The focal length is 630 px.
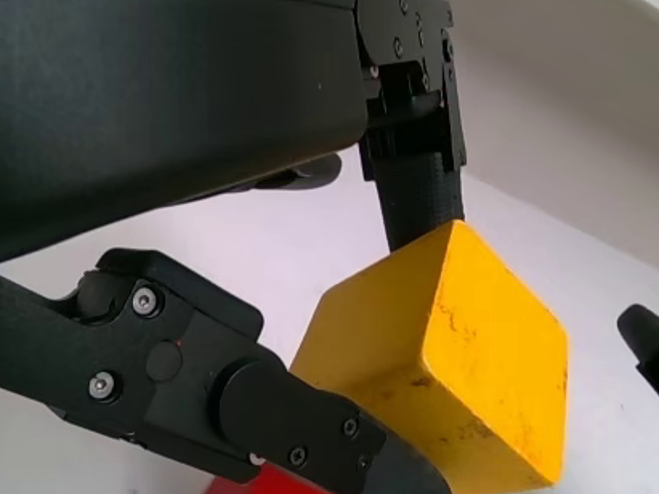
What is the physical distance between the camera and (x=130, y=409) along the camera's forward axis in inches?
3.19

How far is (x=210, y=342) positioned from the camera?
8.9cm

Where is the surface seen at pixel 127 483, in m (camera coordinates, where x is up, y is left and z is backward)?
(-0.076, 0.065, -0.197)

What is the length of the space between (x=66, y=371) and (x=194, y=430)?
21 mm

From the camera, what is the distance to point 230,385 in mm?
88

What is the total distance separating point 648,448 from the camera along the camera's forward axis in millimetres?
393

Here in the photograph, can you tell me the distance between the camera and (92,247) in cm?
27.2

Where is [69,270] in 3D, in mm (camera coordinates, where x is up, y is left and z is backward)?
(-10, 107, -257)

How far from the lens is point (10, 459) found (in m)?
0.18

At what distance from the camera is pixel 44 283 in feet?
0.80

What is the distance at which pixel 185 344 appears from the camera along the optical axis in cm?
8.6

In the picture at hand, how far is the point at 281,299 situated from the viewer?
0.31 metres

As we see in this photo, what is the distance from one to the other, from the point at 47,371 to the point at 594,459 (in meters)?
0.35

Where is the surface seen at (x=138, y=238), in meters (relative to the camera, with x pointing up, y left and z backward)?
(0.004, 0.088, -0.288)
